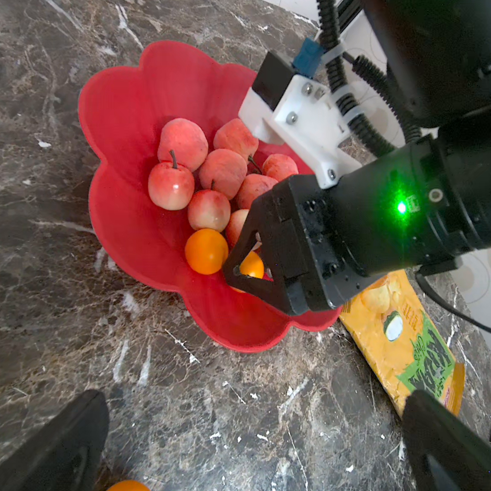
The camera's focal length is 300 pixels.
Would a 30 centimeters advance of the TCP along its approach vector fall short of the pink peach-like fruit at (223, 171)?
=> No
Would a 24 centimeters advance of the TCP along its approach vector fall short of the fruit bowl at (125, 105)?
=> No
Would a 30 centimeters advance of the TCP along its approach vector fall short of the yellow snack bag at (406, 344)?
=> No
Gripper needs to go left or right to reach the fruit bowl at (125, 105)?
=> Left
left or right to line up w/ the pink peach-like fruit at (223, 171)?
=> Left
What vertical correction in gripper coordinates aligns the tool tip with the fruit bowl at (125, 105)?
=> 7 centimeters up
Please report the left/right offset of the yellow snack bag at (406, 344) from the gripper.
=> 17 centimeters to the right
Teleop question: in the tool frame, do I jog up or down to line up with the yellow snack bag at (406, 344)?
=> Down
